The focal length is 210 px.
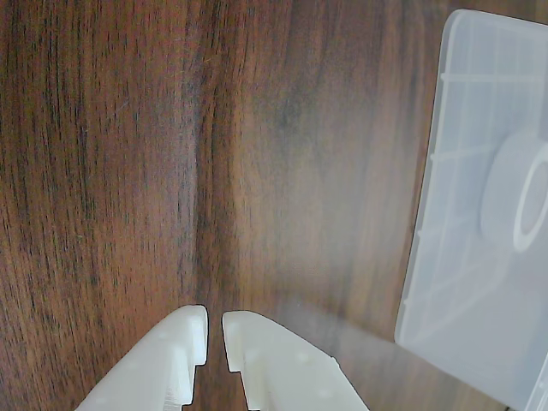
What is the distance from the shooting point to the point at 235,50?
0.12 m

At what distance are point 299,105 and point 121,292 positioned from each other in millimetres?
157

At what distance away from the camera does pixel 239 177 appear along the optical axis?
5.24 inches

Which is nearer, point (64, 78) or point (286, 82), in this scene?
point (64, 78)

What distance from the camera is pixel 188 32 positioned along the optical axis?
0.11 m

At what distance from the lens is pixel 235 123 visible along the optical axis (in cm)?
12.6

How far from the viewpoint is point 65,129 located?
0.317 feet

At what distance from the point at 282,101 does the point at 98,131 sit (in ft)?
0.34

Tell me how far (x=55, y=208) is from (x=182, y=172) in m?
0.06

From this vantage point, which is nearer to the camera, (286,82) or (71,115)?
(71,115)

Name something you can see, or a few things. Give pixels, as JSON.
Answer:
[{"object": "tape", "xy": [514, 193]}, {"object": "box", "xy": [428, 258]}]

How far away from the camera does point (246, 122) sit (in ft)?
0.42

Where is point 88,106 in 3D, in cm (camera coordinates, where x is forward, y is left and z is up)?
(9.8, 8.4, 4.6)

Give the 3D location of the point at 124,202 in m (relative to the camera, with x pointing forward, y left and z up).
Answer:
(0.112, 0.076, 0.001)

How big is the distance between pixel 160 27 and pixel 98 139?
0.06 meters

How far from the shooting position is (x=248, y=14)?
0.12 meters

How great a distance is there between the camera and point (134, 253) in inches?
4.69
